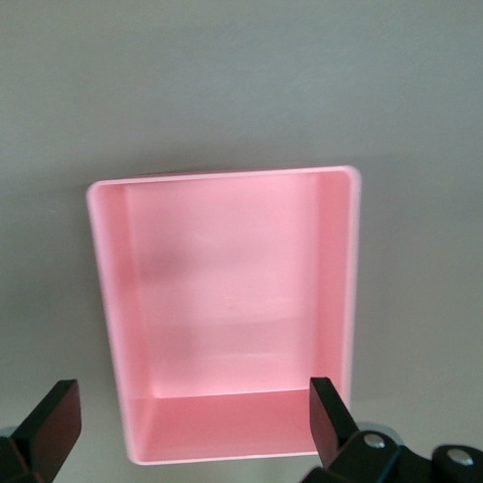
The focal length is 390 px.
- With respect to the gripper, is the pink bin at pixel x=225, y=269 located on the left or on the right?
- right
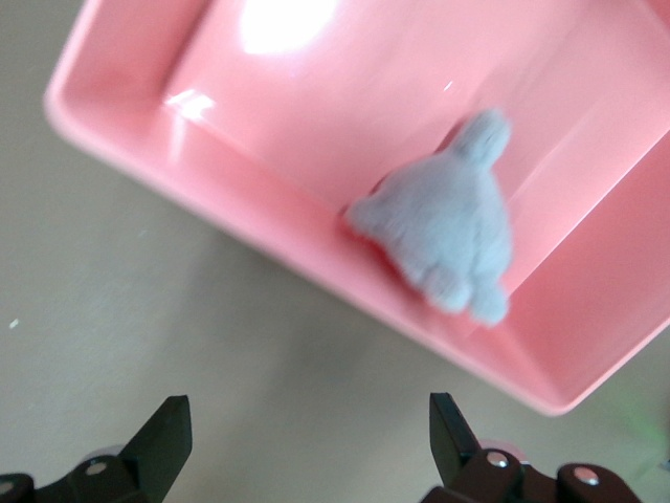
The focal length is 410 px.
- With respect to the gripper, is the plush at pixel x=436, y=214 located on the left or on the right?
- right
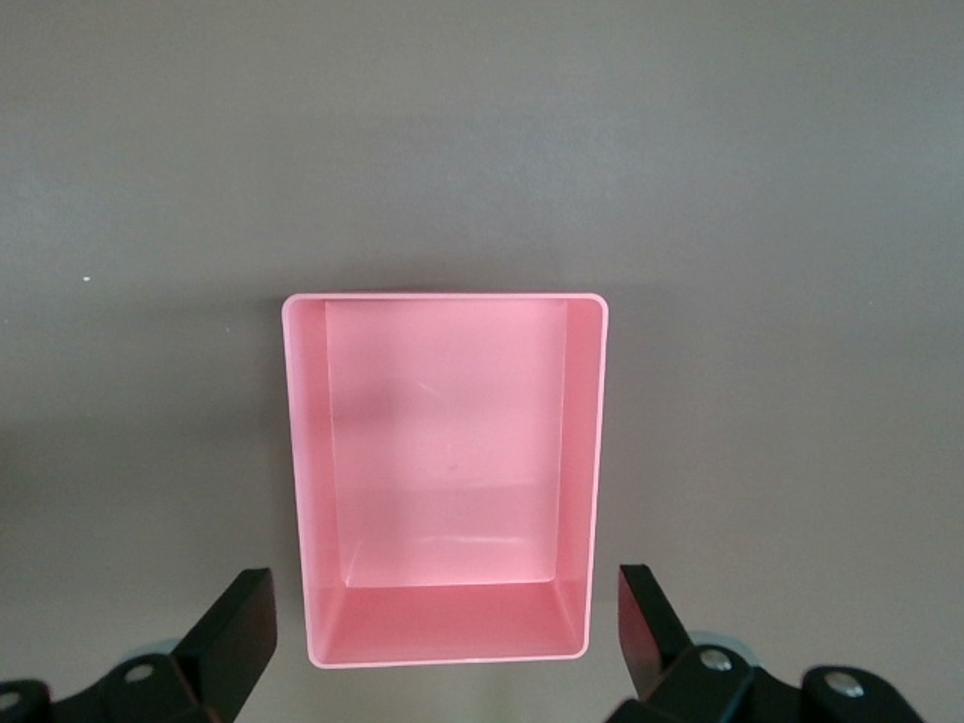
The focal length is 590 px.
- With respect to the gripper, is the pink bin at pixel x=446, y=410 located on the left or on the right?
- left
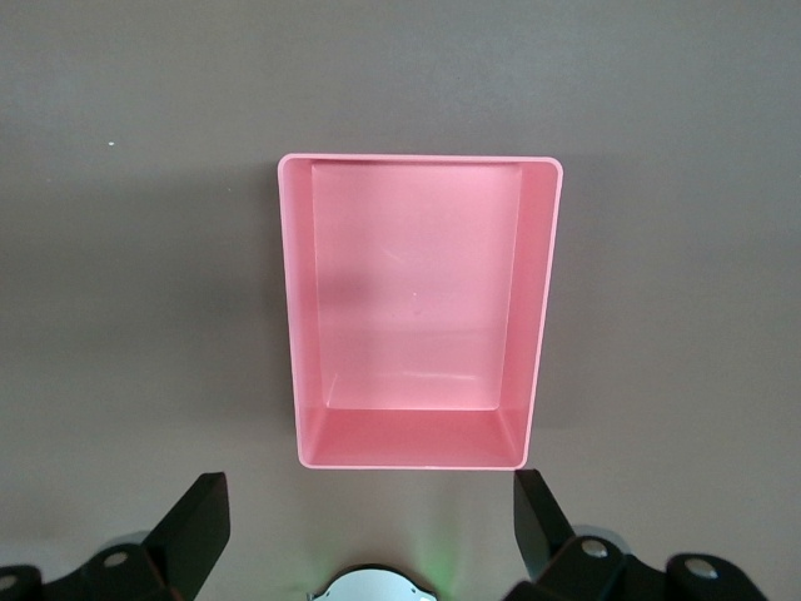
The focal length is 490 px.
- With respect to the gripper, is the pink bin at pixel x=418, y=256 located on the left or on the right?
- right
